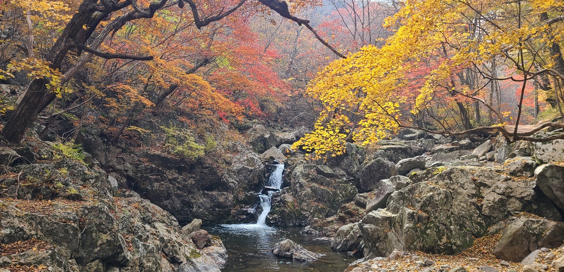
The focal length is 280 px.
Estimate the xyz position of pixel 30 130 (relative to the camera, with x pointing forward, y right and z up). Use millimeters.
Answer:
(8547, -7710, 169)

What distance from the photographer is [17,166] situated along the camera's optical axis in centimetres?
645

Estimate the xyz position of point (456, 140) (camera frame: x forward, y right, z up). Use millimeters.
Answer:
(18141, 11344, -301)

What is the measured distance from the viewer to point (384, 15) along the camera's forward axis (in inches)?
980

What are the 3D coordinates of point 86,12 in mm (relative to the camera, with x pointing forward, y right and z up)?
(6895, -4835, 3069)

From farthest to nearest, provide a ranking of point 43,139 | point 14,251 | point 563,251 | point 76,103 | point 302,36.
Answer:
1. point 302,36
2. point 76,103
3. point 43,139
4. point 563,251
5. point 14,251

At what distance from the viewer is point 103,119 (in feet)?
51.7

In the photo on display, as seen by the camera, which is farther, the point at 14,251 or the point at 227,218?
the point at 227,218

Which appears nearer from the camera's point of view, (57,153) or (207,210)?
(57,153)

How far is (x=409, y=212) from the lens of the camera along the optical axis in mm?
8180

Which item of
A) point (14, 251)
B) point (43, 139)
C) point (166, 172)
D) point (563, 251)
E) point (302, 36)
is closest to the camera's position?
point (14, 251)

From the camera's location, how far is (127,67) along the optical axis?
16750 mm

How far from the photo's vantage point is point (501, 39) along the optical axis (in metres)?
5.20

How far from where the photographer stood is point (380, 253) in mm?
9055

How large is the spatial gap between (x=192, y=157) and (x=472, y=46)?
15.6 m

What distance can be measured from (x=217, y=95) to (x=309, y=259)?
353 inches

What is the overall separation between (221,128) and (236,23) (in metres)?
9.20

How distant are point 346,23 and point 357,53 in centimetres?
3272

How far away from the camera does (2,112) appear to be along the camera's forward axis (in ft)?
21.7

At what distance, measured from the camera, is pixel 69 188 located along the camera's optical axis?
648 cm

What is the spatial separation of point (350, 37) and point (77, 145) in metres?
29.1

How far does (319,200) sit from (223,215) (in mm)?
6180

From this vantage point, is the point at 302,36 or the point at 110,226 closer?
the point at 110,226
